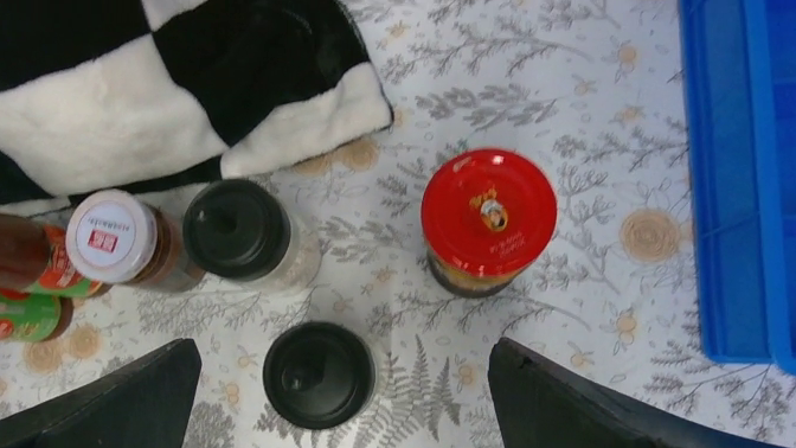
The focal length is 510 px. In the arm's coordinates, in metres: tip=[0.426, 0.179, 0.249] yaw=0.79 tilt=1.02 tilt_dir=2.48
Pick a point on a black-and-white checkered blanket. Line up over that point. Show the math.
Black-and-white checkered blanket: pixel (19, 97)
Spot straight below the gripper: (405, 352)
Offset right in the picture ≈ -0.227 m
Offset up in the picture ≈ 0.158 m
Picture right, in the arm's axes = (cos(yaw), sin(yaw)) = (cos(0.79), sin(0.79)) = (0.704, 0.710)
Picture up, in the arm's axes = (-sin(yaw), cos(yaw)) = (-0.710, 0.704)
Move = offset right × picture right + offset up × picture up = -0.227 × (0.704, 0.710) + 0.158 × (-0.710, 0.704) = (-0.272, -0.050) m
Goal = tip + move = (0.426, 0.179) + (-0.272, -0.050) = (0.154, 0.129) m
Length of the move = √((-0.272)² + (-0.050)²) = 0.277 m
Lined up before the move (within 0.02 m)? 0.277 ≥ 0.02, so no
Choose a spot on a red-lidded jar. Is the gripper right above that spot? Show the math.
Red-lidded jar: pixel (490, 204)
Spot straight below the gripper: (405, 352)
Offset right in the picture ≈ 0.054 m
Offset up in the picture ≈ 0.070 m
Picture right, in the arm's axes = (cos(yaw), sin(yaw)) = (cos(0.79), sin(0.79)) = (0.704, 0.710)
Picture up, in the arm's axes = (-sin(yaw), cos(yaw)) = (-0.710, 0.704)
Move = offset right × picture right + offset up × picture up = 0.054 × (0.704, 0.710) + 0.070 × (-0.710, 0.704) = (-0.012, 0.088) m
Goal = tip + move = (0.426, 0.179) + (-0.012, 0.088) = (0.414, 0.267) m
Length of the move = √((-0.012)² + 0.088²) = 0.089 m
Lined up (within 0.02 m)? 0.089 ≥ 0.02, so no
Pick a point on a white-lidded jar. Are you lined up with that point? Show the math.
White-lidded jar: pixel (123, 237)
Spot straight below the gripper: (405, 352)
Offset right in the picture ≈ -0.173 m
Offset up in the picture ≈ 0.074 m
Picture right, in the arm's axes = (cos(yaw), sin(yaw)) = (cos(0.79), sin(0.79)) = (0.704, 0.710)
Picture up, in the arm's axes = (-sin(yaw), cos(yaw)) = (-0.710, 0.704)
Move = offset right × picture right + offset up × picture up = -0.173 × (0.704, 0.710) + 0.074 × (-0.710, 0.704) = (-0.174, -0.071) m
Goal = tip + move = (0.426, 0.179) + (-0.174, -0.071) = (0.252, 0.108) m
Length of the move = √((-0.174)² + (-0.071)²) = 0.188 m
Lined up (within 0.02 m)? 0.188 ≥ 0.02, so no
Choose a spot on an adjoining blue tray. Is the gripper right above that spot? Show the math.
Adjoining blue tray: pixel (762, 38)
Spot straight below the gripper: (405, 352)
Offset right in the picture ≈ 0.210 m
Offset up in the picture ≈ 0.173 m
Picture right, in the arm's axes = (cos(yaw), sin(yaw)) = (cos(0.79), sin(0.79)) = (0.704, 0.710)
Picture up, in the arm's axes = (-sin(yaw), cos(yaw)) = (-0.710, 0.704)
Move = offset right × picture right + offset up × picture up = 0.210 × (0.704, 0.710) + 0.173 × (-0.710, 0.704) = (0.025, 0.271) m
Goal = tip + move = (0.426, 0.179) + (0.025, 0.271) = (0.451, 0.450) m
Length of the move = √(0.025² + 0.271²) = 0.272 m
Lined up (within 0.02 m)? 0.272 ≥ 0.02, so no
